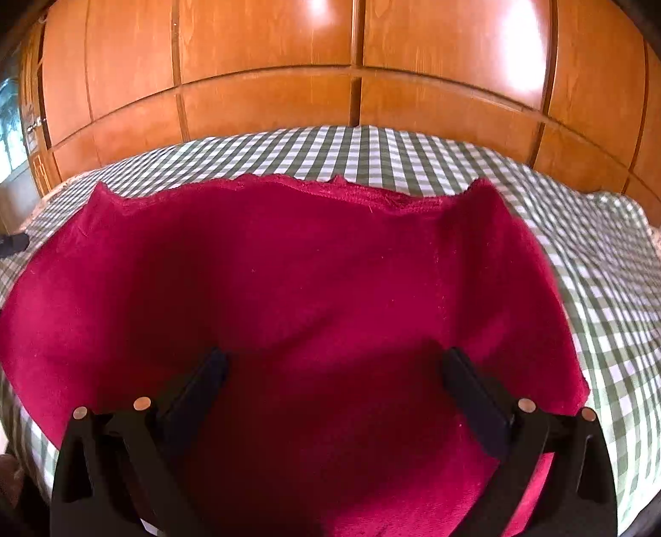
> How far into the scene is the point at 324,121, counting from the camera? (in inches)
17.1 in
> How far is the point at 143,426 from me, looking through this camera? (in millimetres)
49 mm
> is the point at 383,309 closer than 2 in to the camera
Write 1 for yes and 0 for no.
0
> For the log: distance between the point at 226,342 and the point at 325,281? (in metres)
0.060 m
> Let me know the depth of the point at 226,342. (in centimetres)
11.7 cm
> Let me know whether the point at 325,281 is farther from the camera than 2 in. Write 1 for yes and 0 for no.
1
